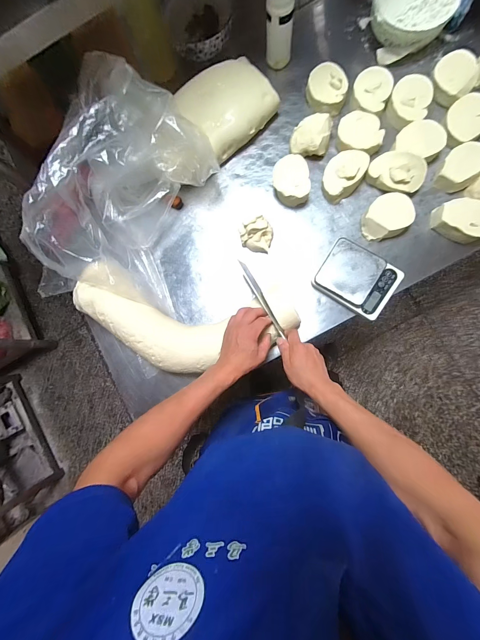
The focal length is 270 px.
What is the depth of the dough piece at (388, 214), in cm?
62.8
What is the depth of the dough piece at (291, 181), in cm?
65.0
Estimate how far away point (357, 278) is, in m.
0.610
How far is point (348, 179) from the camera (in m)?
0.627
